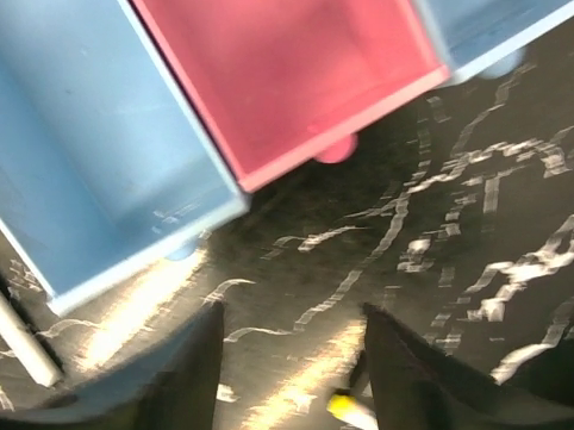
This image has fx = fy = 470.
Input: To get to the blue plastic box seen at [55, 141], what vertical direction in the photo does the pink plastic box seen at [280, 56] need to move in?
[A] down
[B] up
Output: [A] down
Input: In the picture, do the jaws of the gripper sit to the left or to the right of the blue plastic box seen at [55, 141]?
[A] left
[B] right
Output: [B] right
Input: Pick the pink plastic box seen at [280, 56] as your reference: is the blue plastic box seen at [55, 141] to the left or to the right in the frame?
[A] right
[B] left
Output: [B] left
